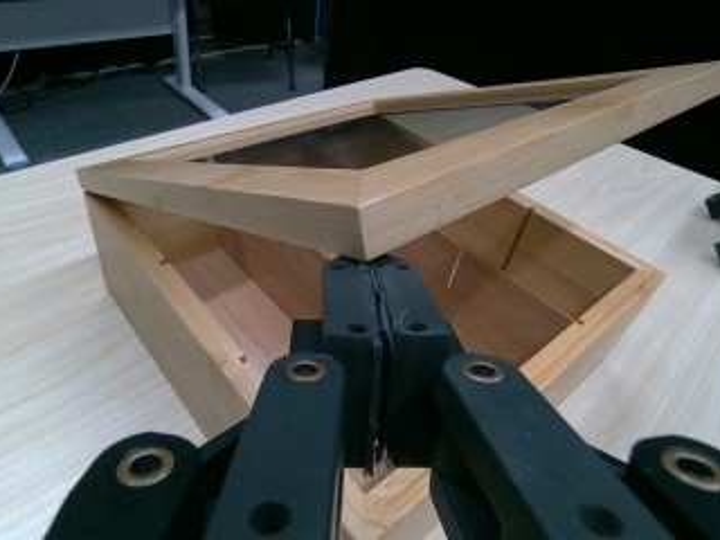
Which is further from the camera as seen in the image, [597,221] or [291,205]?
[597,221]

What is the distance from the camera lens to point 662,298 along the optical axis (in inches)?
15.43

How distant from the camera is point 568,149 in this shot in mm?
173

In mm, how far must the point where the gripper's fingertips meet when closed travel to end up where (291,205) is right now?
29

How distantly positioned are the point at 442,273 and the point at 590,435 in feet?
0.396

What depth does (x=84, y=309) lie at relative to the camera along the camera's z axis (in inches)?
11.44

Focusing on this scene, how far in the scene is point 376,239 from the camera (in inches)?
3.91

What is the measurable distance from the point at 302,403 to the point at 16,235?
362mm

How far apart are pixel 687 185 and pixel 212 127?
1.718 feet

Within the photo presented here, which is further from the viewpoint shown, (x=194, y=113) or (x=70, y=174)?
(x=194, y=113)

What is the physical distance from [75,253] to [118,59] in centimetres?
243.1

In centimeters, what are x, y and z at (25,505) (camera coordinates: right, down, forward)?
(-14.6, 10.3, 20.1)

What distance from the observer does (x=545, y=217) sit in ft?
1.013

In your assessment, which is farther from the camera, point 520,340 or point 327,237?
point 520,340

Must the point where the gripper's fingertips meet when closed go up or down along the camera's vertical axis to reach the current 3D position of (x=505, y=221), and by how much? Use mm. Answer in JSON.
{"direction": "up", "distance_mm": 39}

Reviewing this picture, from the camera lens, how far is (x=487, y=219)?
33.8 cm

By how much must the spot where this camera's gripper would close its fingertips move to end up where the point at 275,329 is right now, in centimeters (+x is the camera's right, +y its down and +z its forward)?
(-5.4, 2.9, 18.7)

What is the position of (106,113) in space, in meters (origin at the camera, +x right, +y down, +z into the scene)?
(-1.045, -0.645, 1.935)

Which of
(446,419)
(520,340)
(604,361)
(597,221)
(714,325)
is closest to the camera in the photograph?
(446,419)

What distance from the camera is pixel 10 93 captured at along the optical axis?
1.947 m

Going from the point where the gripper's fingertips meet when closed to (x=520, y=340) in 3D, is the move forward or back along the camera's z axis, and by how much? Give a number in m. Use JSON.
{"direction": "forward", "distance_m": 0.151}

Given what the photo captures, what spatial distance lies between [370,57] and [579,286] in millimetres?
1470

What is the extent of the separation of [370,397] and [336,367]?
0.012 metres

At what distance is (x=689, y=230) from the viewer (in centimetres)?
48.3

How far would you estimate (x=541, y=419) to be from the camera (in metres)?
0.063

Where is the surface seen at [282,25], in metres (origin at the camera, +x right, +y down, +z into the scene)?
(-0.462, -1.445, 2.854)

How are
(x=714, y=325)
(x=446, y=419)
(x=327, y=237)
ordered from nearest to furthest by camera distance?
(x=446, y=419)
(x=327, y=237)
(x=714, y=325)
